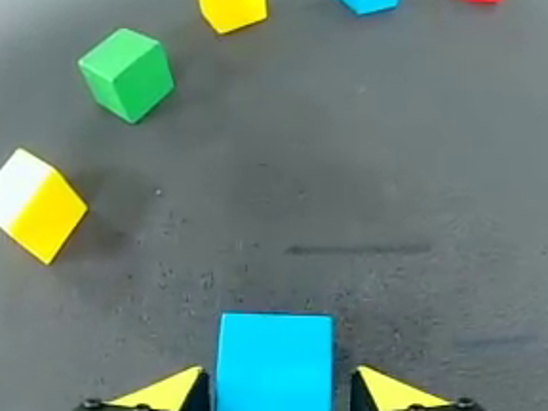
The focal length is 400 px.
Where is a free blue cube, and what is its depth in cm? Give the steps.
Pixel: (274, 356)
Opposite edges: (217, 369), (331, 372)
Apparent size = √((331 − 217)² + (372 − 369)²) = 114 px
True size ≈ 3.0 cm
Distance = focal length × true size / apparent size = 400 × 3.0 / 114 = 10.5 cm
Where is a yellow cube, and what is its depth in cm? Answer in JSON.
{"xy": [29, 202], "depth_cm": 12.4}
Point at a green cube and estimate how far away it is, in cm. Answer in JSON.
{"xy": [126, 71], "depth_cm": 15.4}
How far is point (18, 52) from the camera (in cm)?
21.5
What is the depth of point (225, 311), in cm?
13.6
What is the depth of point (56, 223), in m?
0.14
